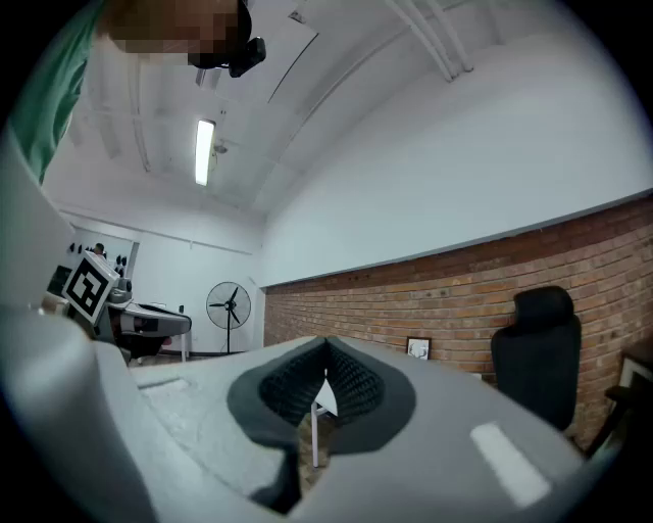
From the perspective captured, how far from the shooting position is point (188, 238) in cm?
246.7

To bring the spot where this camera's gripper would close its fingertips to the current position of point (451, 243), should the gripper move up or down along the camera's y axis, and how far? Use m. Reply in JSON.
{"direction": "up", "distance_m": 0.139}

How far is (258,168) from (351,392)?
9.423 ft

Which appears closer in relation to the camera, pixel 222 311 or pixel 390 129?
pixel 390 129

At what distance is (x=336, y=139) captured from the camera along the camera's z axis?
171.2cm

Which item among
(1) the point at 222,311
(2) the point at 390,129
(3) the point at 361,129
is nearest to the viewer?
(2) the point at 390,129

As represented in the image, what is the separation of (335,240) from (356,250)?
0.289 meters

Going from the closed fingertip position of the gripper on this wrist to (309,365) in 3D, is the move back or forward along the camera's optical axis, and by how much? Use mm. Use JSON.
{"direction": "back", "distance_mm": 20}

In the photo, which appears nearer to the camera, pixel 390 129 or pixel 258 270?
pixel 390 129

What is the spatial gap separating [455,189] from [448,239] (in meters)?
0.286

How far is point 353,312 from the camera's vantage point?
1.244 metres

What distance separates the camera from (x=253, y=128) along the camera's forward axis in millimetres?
1484

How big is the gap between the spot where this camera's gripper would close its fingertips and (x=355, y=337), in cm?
123.1

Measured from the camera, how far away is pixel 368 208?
3.680ft

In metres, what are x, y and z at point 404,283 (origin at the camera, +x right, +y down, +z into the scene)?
(0.514, 0.151, 0.954)

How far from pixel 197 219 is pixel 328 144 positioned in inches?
116.33

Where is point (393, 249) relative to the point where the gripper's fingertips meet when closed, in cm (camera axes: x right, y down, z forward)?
(41.8, -12.2, 80.4)

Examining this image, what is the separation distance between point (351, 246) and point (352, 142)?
47.82 inches

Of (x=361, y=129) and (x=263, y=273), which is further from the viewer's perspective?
(x=263, y=273)

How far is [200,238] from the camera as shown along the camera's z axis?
2631 millimetres

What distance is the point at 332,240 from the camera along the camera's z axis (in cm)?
141.3

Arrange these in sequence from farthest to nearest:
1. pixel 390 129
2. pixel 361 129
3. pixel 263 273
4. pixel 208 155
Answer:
pixel 263 273
pixel 208 155
pixel 361 129
pixel 390 129

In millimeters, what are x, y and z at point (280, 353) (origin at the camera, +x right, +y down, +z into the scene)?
(-27, 54, 79)

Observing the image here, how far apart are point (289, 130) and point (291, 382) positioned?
2.332m

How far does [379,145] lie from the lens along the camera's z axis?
112.4 centimetres

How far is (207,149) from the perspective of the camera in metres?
1.409

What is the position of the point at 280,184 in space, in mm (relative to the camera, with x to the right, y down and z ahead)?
(-860, -1398, 2580)
